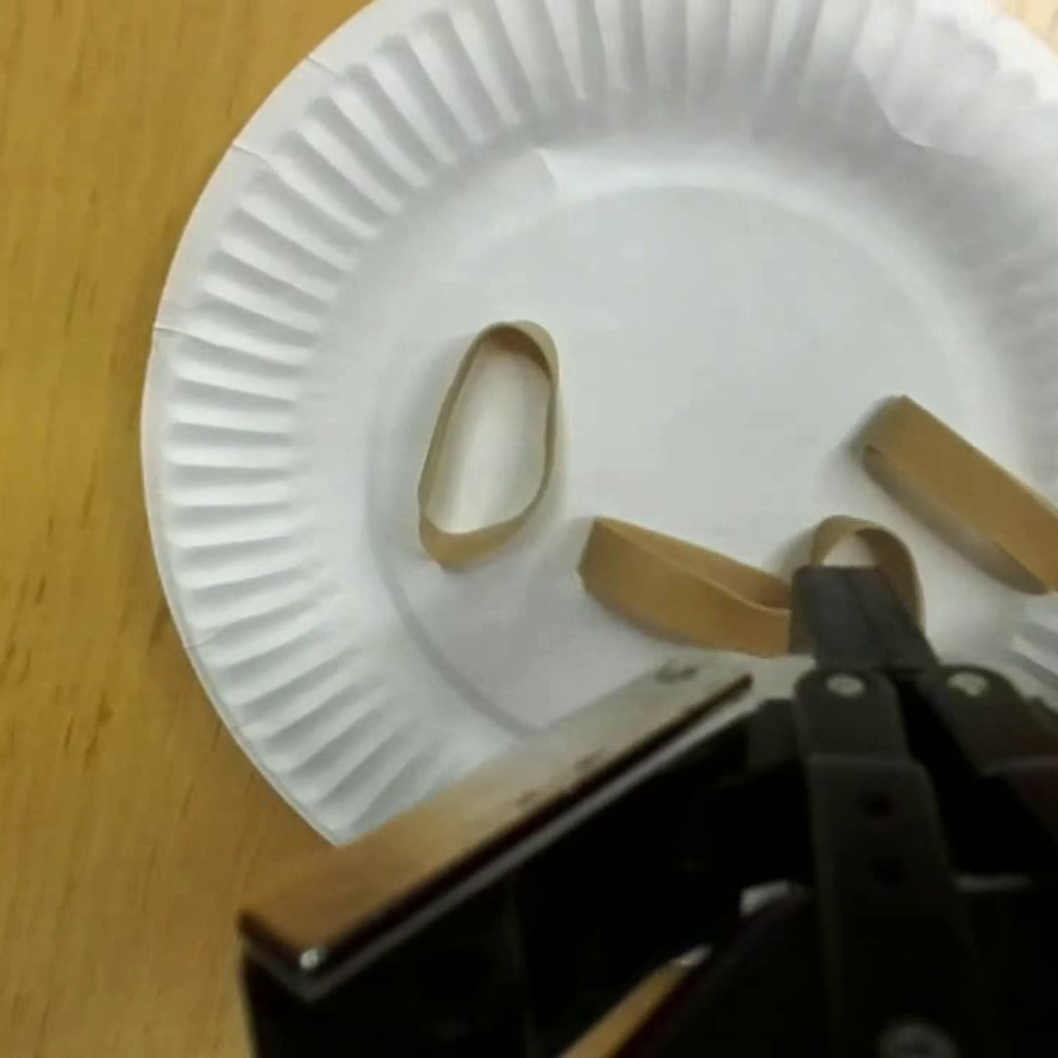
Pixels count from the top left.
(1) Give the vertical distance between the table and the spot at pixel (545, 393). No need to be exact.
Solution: 0 inches
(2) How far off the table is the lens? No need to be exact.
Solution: 9 inches
